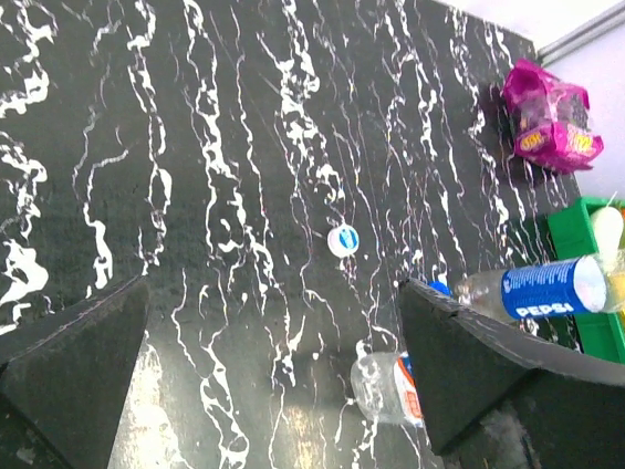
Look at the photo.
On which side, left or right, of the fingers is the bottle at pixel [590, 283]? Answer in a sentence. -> I'd say right.
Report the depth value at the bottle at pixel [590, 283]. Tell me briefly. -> Estimated at 40.0 cm.
